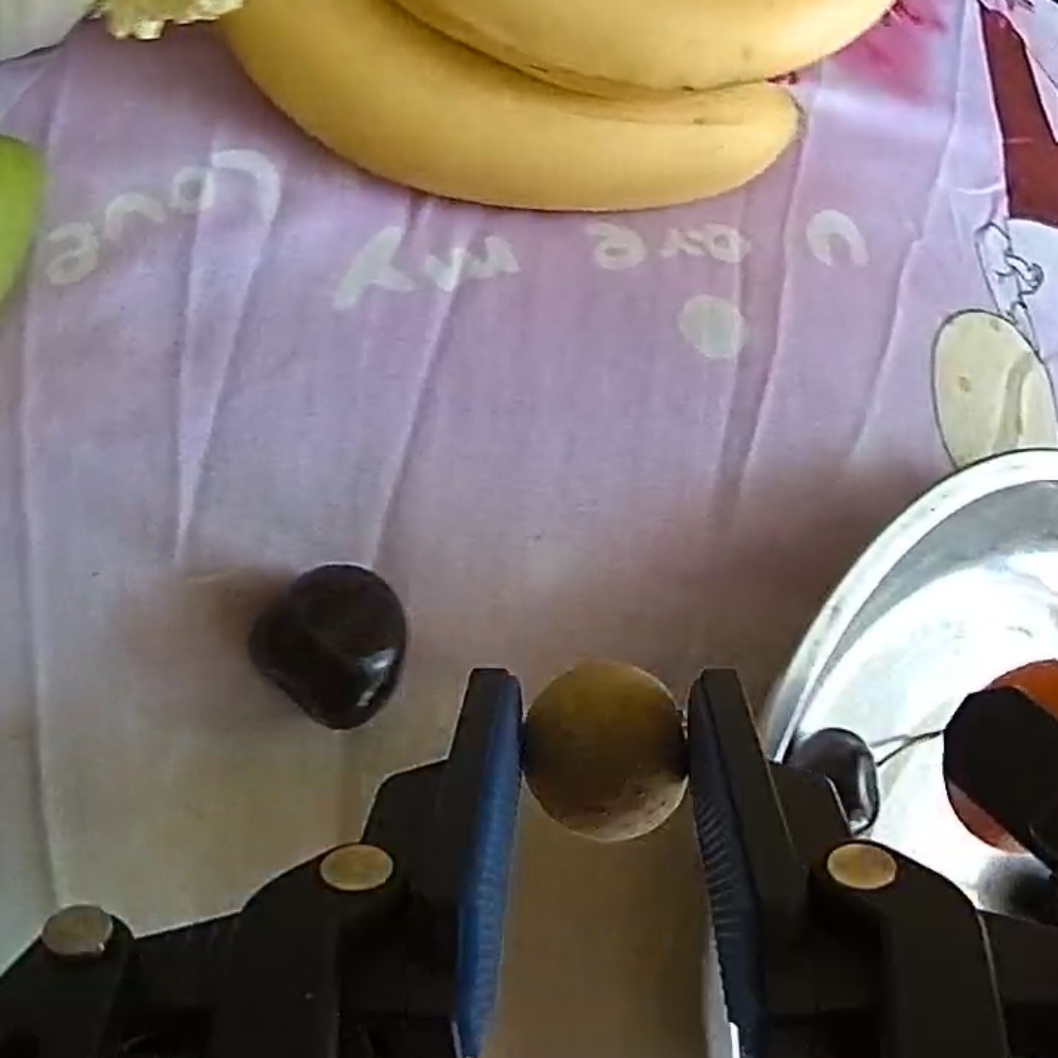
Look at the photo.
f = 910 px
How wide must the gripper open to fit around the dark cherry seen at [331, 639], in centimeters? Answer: roughly 2.8cm
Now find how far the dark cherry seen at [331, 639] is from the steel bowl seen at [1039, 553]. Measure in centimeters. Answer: roughly 20.4cm
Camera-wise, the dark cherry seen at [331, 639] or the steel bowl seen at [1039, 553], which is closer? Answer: the dark cherry
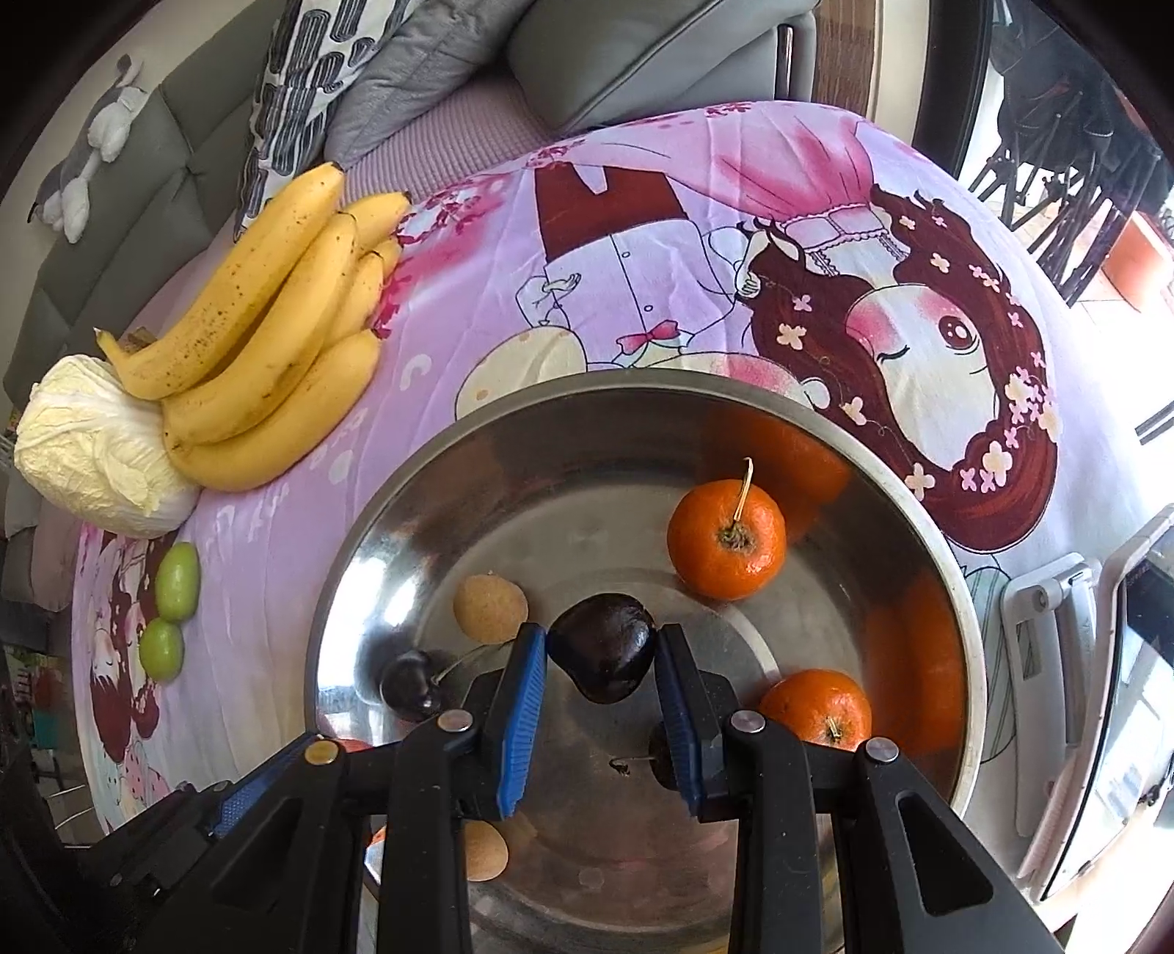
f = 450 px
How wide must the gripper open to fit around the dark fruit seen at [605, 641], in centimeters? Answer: roughly 2.8cm
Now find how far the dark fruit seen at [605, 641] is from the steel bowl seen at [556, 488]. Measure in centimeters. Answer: roughly 7.3cm
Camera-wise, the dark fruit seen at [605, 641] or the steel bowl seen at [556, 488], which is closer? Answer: the dark fruit
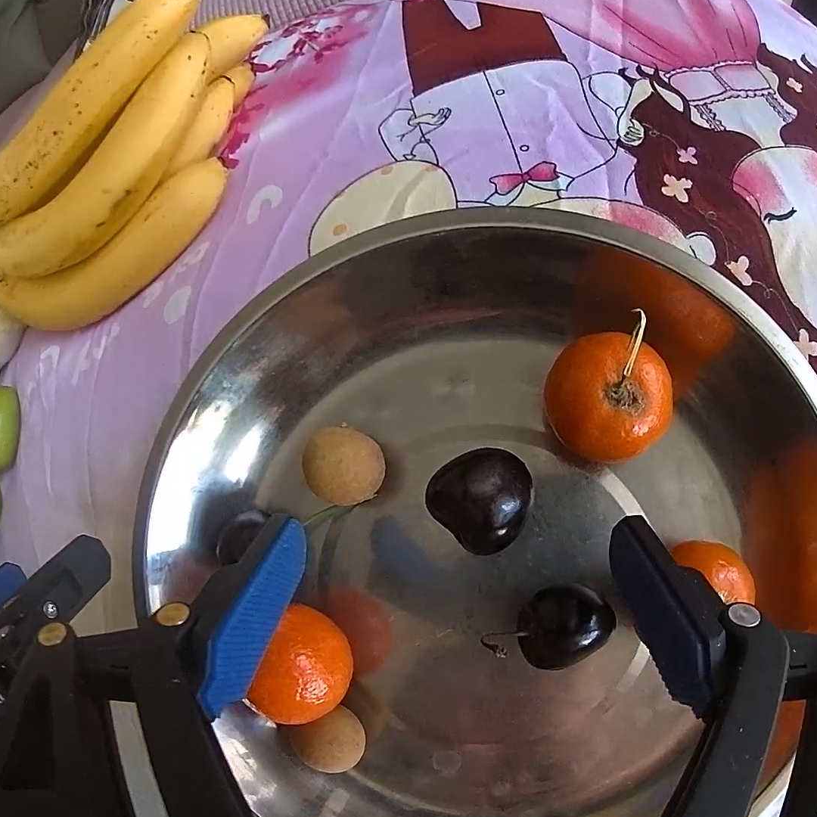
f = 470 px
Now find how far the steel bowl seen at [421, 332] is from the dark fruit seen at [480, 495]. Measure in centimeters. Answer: roughly 6.2cm
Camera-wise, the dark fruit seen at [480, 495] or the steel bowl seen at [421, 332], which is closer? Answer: the dark fruit
